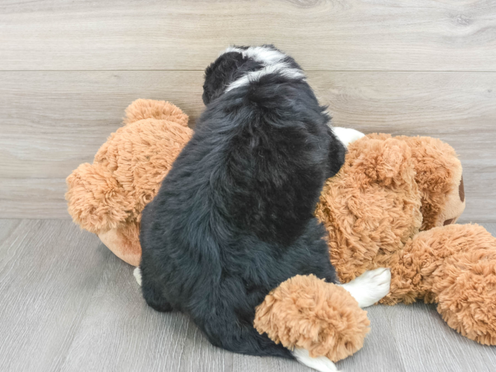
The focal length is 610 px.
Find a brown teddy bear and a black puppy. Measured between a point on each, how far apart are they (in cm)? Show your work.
Brown teddy bear: at (359, 226), depth ≈ 59.1 cm
Black puppy: at (241, 201), depth ≈ 53.7 cm
Difference in the image plane ≈ 11.8 cm
Depth difference = 59.1 - 53.7 = 5.4 cm
Total distance = sqrt(difference in the image plane^2 + depth difference^2) = sqrt(11.8^2 + 5.4^2) = 13.0 cm
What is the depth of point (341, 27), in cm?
68.8
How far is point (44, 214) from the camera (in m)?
0.810
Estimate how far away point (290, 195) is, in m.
0.545
